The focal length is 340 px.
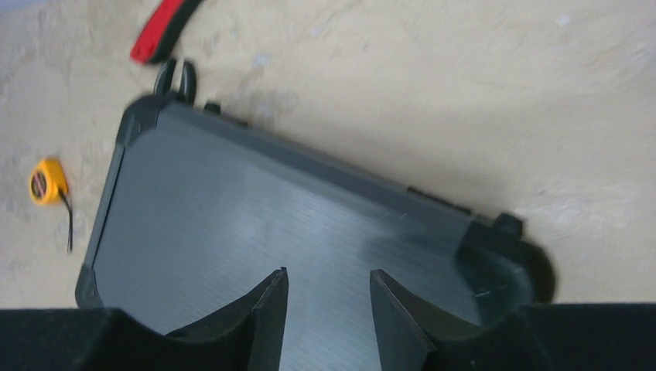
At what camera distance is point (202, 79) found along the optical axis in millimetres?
372

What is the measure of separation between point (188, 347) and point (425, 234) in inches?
6.04

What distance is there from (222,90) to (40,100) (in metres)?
0.36

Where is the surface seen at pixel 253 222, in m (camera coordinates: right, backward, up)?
(-0.054, -0.227, -0.022)

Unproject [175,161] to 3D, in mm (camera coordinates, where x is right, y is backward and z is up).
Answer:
(-121, -255, 21)

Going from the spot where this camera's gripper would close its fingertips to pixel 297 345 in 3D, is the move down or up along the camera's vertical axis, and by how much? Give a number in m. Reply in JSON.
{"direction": "down", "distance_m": 0.063}

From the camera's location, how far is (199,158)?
0.24m

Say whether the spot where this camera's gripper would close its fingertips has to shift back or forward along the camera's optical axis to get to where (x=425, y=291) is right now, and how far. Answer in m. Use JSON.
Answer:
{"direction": "forward", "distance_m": 0.034}

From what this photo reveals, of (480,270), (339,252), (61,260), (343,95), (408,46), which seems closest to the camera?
(480,270)

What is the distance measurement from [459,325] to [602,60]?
24.6 cm

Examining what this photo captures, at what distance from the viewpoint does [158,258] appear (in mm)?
263

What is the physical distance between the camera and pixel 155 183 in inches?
10.39

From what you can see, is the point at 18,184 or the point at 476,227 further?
the point at 18,184

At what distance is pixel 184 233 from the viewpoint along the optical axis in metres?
0.25

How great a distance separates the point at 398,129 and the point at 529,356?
26.0cm

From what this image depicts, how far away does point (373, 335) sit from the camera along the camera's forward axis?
193mm

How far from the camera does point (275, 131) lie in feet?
1.09

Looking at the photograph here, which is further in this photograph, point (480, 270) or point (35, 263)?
point (35, 263)

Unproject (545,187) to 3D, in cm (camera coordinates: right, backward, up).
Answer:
(15.3, -24.1, 0.2)

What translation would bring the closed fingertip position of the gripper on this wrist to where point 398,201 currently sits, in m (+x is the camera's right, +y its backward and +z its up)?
(0.039, -0.044, 0.029)

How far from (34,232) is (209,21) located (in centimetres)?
44.2

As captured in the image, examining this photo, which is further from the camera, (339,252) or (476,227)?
(339,252)

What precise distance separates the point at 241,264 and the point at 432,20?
24.1cm

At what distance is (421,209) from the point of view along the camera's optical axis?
0.18 meters

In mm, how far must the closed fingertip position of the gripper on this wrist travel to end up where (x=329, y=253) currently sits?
58

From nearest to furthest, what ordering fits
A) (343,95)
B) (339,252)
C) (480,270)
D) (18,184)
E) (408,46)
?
1. (480,270)
2. (339,252)
3. (408,46)
4. (343,95)
5. (18,184)

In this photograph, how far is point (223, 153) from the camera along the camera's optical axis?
0.774 ft
